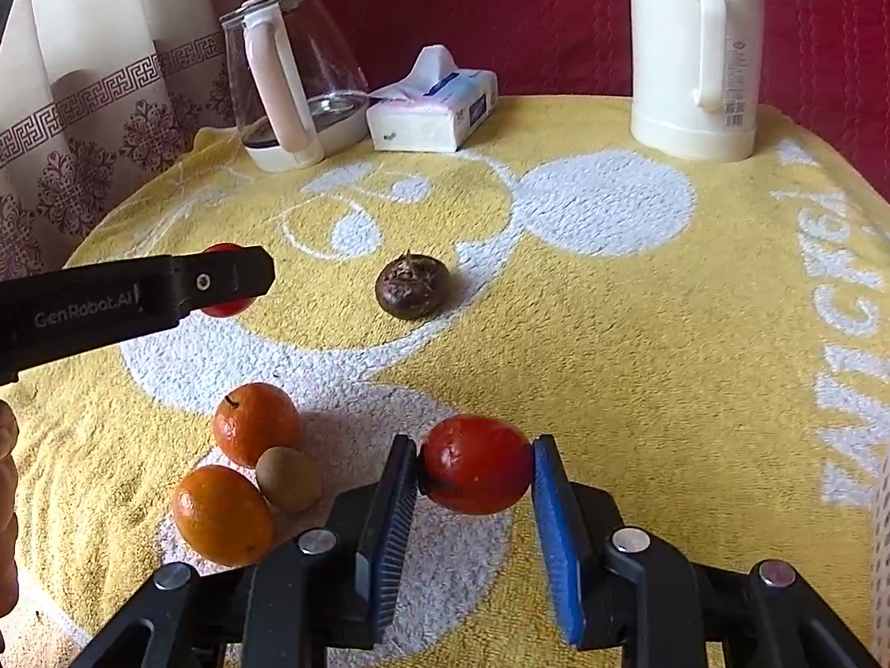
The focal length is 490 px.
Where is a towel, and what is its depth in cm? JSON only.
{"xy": [705, 333], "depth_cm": 22.8}
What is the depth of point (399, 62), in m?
0.917
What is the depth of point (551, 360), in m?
0.230
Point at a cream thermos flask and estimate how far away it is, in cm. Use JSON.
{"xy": [696, 1], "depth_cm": 28.8}
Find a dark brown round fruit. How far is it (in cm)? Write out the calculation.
Location: (410, 286)
Endpoints: (376, 283), (447, 290)
Size in the image = √((447 - 376)² + (290 - 283)²) = 71 px
Real size ≈ 3.9 cm
Depth = focal length × real size / size in the image = 490 × 3.9 / 71 = 26.9 cm
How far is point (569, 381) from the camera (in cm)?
21.9
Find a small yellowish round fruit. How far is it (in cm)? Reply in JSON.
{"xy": [287, 476], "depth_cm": 17.4}
